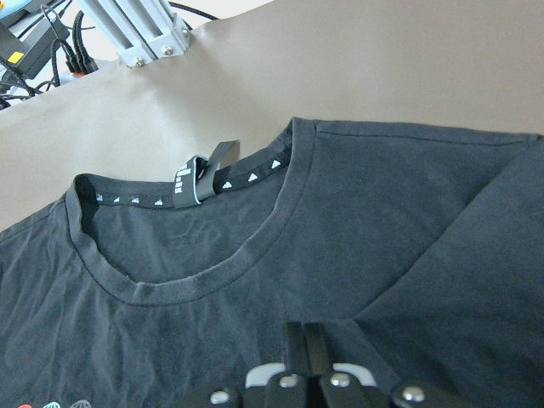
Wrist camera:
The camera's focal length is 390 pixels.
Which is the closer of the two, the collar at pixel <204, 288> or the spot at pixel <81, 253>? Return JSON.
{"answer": "collar at pixel <204, 288>"}
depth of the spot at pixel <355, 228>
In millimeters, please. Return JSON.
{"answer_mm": 252}
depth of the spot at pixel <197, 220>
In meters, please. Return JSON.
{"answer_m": 0.298}
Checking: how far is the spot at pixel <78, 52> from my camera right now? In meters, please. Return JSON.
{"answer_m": 0.595}
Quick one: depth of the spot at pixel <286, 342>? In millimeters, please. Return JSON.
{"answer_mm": 134}
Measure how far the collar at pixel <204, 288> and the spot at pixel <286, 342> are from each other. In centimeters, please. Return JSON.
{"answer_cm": 13.9}
